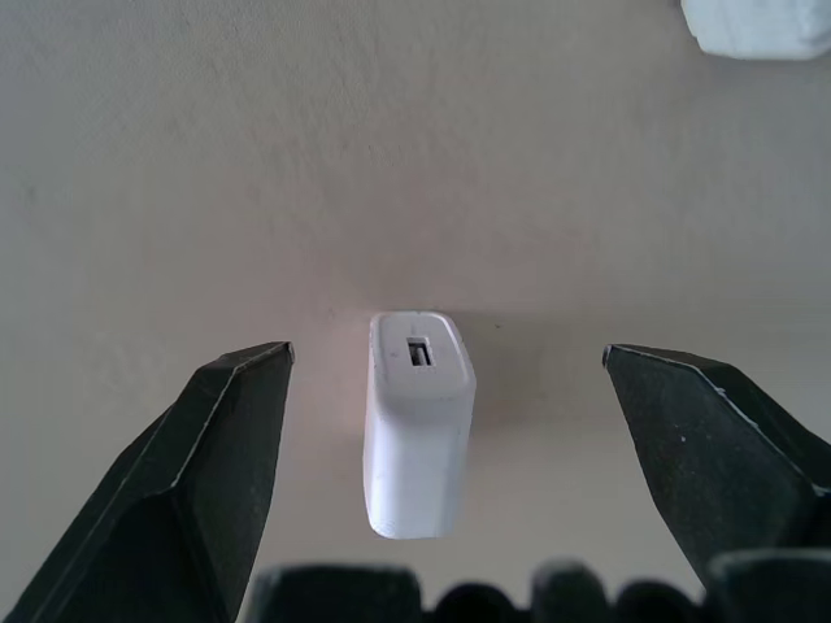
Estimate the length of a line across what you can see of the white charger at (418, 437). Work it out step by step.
True size ~ 5.3 cm
Endpoints: (413, 537), (425, 312)
Size in the image = sqrt((425 - 413)**2 + (537 - 312)**2) = 225 px
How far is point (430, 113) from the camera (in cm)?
12.4
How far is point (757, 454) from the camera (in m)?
0.064
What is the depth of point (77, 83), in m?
0.110
